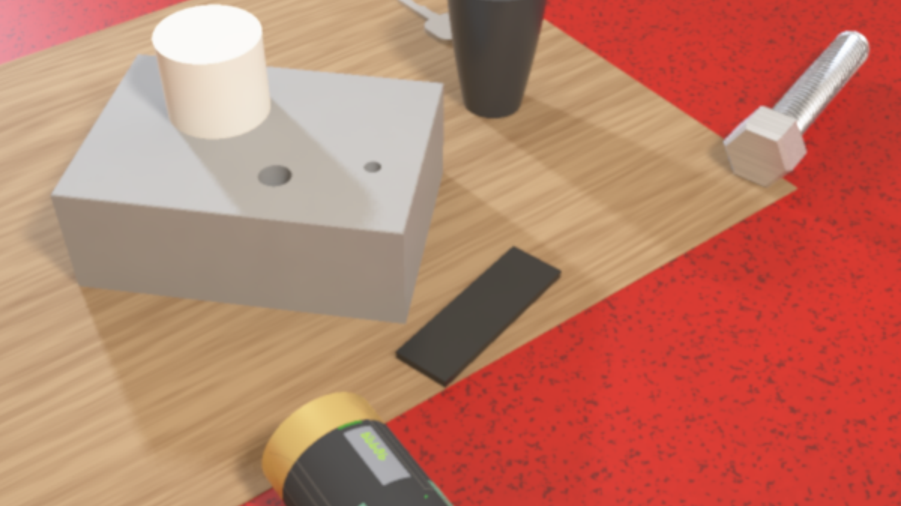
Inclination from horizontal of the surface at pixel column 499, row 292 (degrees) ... 0
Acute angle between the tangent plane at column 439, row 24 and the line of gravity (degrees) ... 89
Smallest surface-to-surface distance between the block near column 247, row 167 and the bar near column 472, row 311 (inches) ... 0.4
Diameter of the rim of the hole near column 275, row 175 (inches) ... 0.6
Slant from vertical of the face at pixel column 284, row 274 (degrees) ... 0
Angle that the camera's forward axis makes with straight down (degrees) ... 47
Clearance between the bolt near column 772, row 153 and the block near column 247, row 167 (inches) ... 5.4
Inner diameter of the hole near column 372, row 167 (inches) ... 0.3
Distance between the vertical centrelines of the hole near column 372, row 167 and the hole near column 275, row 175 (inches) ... 1.6
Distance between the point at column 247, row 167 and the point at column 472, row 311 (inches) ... 4.5
